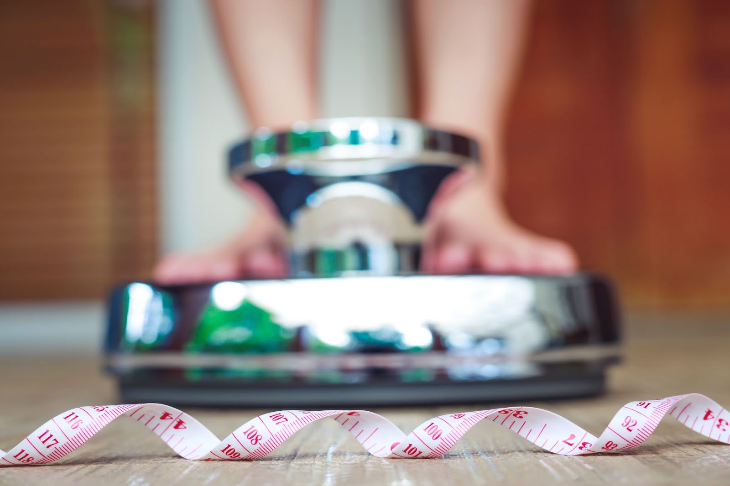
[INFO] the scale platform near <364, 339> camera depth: 0.639 m
